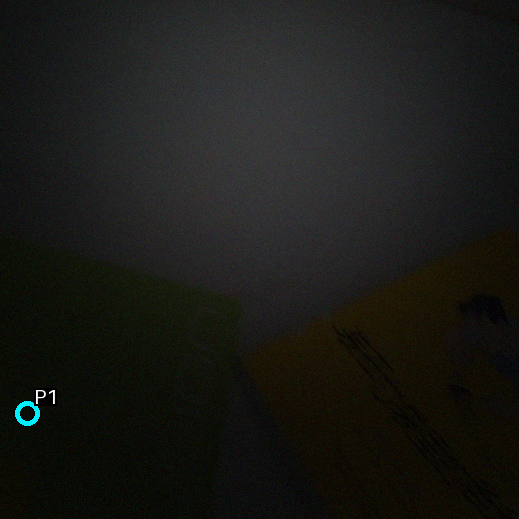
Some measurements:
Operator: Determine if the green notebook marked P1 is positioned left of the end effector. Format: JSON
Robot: {"result": true}
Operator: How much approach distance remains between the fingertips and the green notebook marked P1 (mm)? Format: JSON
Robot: {"result_mm": 82}
